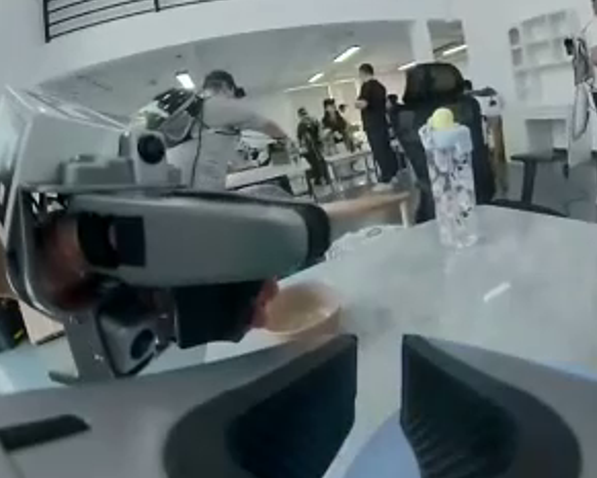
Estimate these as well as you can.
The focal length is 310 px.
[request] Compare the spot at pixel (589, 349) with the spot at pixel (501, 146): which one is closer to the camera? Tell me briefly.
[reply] The spot at pixel (589, 349), it seems.
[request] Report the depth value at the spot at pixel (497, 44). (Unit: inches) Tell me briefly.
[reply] 125.6 in or so.
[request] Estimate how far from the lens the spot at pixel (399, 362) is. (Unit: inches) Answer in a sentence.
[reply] I'd estimate 13.0 in.
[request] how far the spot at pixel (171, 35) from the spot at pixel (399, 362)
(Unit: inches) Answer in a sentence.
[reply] The distance is about 167.6 in.
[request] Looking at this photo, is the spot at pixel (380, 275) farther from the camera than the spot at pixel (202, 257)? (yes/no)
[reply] yes
